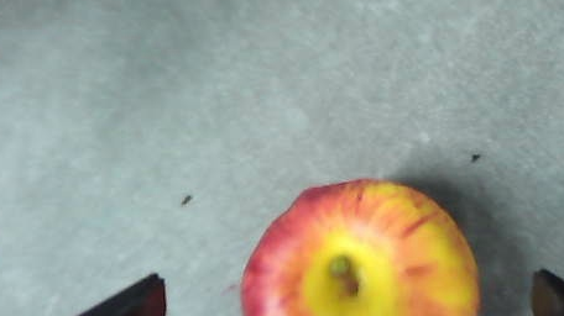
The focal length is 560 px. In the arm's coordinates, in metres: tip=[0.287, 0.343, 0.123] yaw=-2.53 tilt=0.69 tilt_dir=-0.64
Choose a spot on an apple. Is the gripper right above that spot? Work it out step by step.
Apple: pixel (361, 294)
Where the gripper would land: (379, 294)
Offset right in the picture: about -0.006 m
Offset up in the picture: about 0.000 m
Picture right, in the arm's axes = (cos(yaw), sin(yaw)) = (cos(-2.53), sin(-2.53)) = (-0.819, -0.574)
Picture up, in the arm's axes = (-sin(yaw), cos(yaw)) = (0.574, -0.819)
Move = offset right * picture right + offset up * picture up = -0.006 * (-0.819, -0.574) + 0.000 * (0.574, -0.819) = (0.005, 0.003) m
Target = tip + move = (0.287, 0.343) + (0.005, 0.003) = (0.292, 0.346) m
Length of the move = sqrt(0.005^2 + 0.003^2) = 0.006 m
Lined up (within 0.02 m)? 0.006 < 0.02, so yes
